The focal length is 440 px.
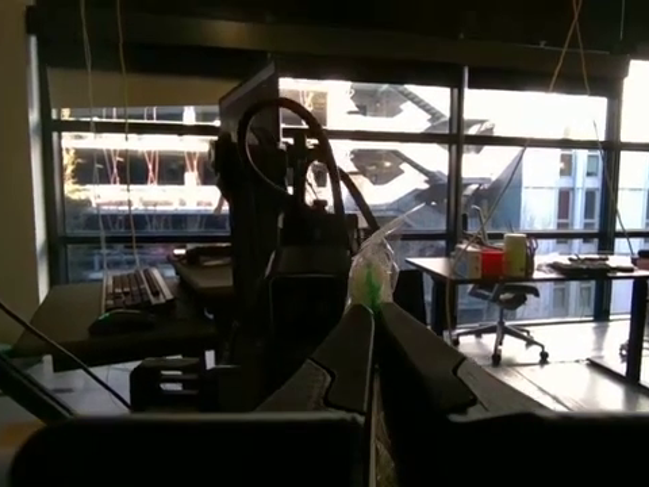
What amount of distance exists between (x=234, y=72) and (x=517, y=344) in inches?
119.80

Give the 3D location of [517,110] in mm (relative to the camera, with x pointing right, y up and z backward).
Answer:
(1619, 1117, -3605)

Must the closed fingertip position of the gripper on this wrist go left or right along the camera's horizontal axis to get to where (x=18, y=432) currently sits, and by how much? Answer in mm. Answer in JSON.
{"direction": "left", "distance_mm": 401}

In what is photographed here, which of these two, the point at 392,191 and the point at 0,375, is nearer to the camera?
the point at 0,375

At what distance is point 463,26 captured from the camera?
333.0cm

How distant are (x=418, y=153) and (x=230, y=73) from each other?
1570 millimetres

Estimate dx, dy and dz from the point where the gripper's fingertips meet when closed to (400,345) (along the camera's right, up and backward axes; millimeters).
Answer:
(0, 0, 30)

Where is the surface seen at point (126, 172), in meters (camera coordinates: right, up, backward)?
(-1.388, 0.499, -3.109)

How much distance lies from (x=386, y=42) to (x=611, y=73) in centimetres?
204.6

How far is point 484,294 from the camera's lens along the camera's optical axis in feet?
11.20

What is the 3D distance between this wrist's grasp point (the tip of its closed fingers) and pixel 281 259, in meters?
0.15

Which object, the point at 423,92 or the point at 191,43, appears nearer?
the point at 191,43

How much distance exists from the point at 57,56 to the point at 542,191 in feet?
12.49

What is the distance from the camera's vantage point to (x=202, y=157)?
318.5 cm

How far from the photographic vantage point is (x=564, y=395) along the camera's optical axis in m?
2.64

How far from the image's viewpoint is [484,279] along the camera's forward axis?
7.247 feet

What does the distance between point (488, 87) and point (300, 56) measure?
5.124 ft

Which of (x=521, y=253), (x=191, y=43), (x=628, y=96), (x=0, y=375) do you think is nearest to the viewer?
(x=0, y=375)

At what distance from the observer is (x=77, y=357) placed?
78.7 centimetres

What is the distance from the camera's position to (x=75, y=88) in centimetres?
288.9

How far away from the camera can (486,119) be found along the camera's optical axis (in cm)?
356.4

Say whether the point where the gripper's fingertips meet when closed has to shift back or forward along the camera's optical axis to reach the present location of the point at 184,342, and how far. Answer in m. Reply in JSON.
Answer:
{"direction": "forward", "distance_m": 0.743}

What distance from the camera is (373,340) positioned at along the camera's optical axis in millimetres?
84

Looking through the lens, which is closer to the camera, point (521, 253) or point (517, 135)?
point (521, 253)

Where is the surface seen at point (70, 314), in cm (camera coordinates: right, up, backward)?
(-55.1, -15.5, -96.6)

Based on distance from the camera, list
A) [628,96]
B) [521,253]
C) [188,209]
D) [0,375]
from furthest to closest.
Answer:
[628,96], [188,209], [521,253], [0,375]

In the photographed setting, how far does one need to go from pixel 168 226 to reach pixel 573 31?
3.58m
